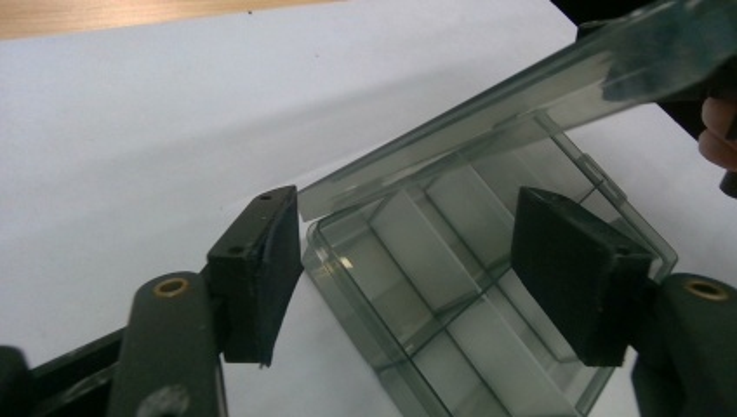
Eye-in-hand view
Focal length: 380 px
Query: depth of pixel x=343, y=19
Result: 12 inches from the camera.
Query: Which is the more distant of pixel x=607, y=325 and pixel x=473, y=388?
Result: Pixel x=473, y=388.
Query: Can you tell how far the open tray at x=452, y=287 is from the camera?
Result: Roughly 7 inches from the viewpoint.
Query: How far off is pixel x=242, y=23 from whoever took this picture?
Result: It's roughly 10 inches from the lens.
